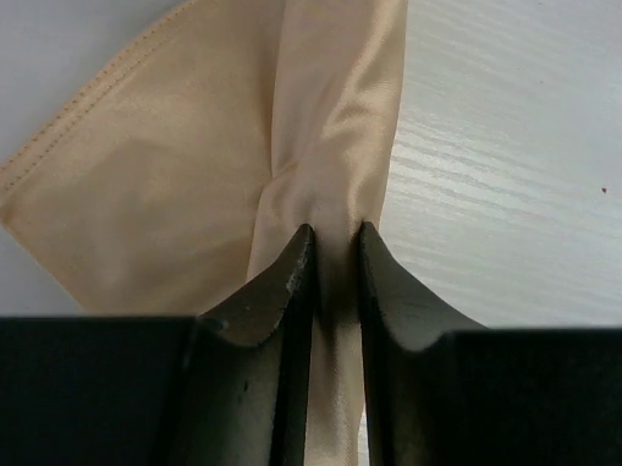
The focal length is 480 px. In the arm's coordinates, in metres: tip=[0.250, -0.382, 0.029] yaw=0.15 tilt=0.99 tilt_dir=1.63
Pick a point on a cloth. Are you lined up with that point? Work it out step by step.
Cloth: pixel (238, 126)
Spot straight below the gripper: (333, 234)
Gap right in the picture ≈ -0.031 m
Gap up in the picture ≈ 0.038 m
Picture right, in the arm's axes = (cos(yaw), sin(yaw)) = (cos(0.15), sin(0.15)) = (0.989, 0.149)
Picture up, in the arm's axes = (-sin(yaw), cos(yaw)) = (-0.149, 0.989)
Move = gap right * picture right + gap up * picture up = -0.031 * (0.989, 0.149) + 0.038 * (-0.149, 0.989) = (-0.036, 0.033) m
New position = tip + move = (0.250, -0.382) + (-0.036, 0.033) = (0.214, -0.349) m
Distance to move = sqrt((-0.036)^2 + 0.033^2) = 0.049 m
Lined up (within 0.02 m)? 0.049 >= 0.02, so no
